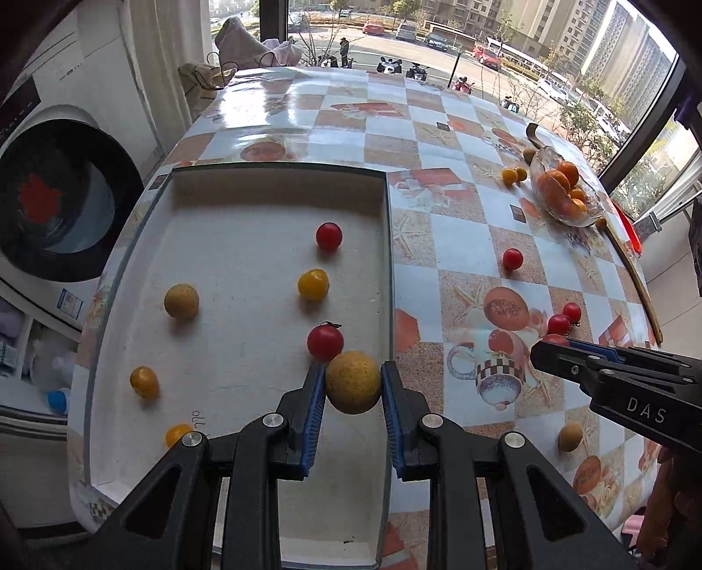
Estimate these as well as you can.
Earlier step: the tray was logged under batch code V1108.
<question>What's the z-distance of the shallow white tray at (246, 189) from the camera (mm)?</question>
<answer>~227 millimeters</answer>
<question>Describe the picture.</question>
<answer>A black gripper holds a round tan fruit over a white tray of small fruits on a checkered tablecloth by a window, with a bowl of orange fruit and a second gripper to the right.</answer>
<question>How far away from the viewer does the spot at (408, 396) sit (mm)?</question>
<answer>~93 millimeters</answer>
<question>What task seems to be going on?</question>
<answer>A gripper is moving a round tan fruit at the white tray, seemingly to sort or transfer small fruits.</answer>
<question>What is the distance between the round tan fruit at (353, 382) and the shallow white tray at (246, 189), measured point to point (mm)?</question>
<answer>~210 millimeters</answer>
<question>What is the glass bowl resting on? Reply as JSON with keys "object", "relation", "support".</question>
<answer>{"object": "glass bowl", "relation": "on", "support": "table with checkered cloth"}</answer>
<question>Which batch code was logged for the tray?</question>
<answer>Batch code V1108</answer>
